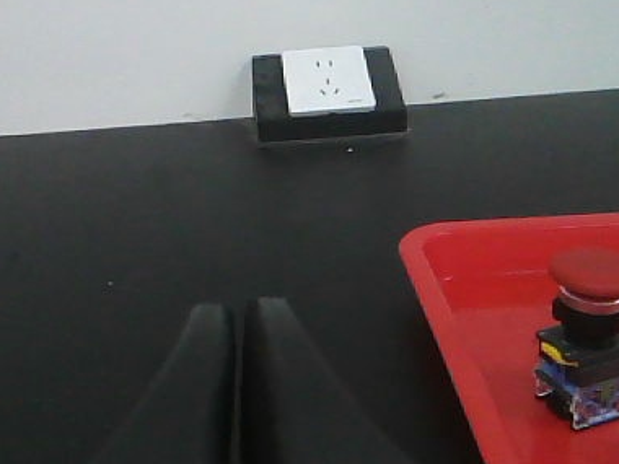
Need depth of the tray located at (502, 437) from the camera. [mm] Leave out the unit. 347
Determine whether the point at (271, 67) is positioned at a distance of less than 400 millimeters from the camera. No
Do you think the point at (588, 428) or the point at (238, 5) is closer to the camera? point at (588, 428)
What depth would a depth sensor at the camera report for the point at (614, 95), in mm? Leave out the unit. 874
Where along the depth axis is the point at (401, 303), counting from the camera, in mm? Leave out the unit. 501
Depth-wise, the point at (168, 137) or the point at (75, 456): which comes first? point at (75, 456)
